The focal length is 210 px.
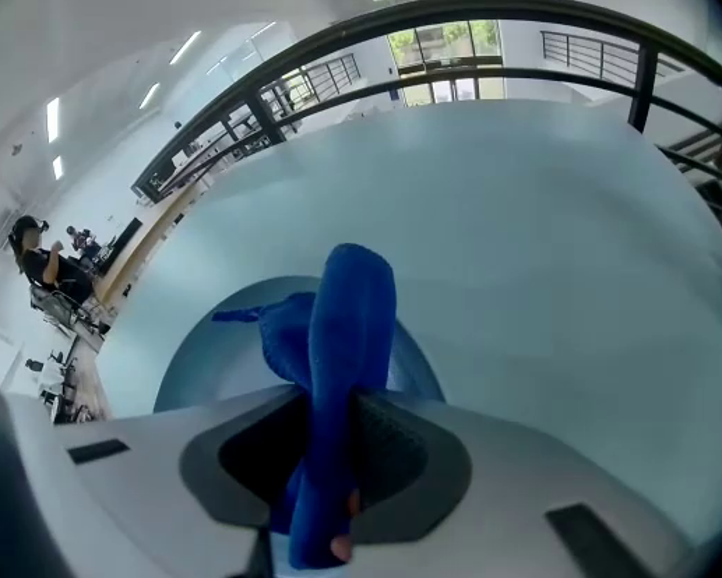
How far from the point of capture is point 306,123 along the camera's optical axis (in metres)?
3.250

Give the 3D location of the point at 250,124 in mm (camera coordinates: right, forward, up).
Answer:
(-1468, 2170, 2316)

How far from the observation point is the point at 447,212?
0.195 meters

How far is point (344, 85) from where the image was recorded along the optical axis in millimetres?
3560

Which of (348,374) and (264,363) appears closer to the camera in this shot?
(348,374)

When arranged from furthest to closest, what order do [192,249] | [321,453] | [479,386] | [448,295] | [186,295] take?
1. [192,249]
2. [186,295]
3. [448,295]
4. [479,386]
5. [321,453]

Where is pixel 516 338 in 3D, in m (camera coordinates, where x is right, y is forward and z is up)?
(0.101, 0.122, -0.032)

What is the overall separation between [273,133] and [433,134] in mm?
726

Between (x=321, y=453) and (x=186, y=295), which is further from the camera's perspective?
(x=186, y=295)

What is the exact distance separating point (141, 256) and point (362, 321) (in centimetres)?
115.6

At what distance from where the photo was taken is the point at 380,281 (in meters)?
0.111

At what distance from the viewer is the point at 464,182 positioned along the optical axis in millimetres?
214

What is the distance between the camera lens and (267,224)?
11.00 inches

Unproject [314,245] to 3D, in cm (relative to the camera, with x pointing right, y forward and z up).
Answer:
(-5.0, 22.1, 4.9)

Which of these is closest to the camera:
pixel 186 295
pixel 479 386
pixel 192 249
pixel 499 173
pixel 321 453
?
pixel 321 453

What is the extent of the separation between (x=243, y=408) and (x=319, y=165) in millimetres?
392

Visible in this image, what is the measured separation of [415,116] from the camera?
366 mm

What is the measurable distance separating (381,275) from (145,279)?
1.880ft

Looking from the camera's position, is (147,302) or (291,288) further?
(147,302)

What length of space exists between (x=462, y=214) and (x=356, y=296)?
5.98 inches

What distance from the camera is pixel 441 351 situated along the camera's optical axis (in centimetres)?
13.2

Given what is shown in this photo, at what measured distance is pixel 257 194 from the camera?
14.00 inches

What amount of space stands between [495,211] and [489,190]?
3.6 centimetres
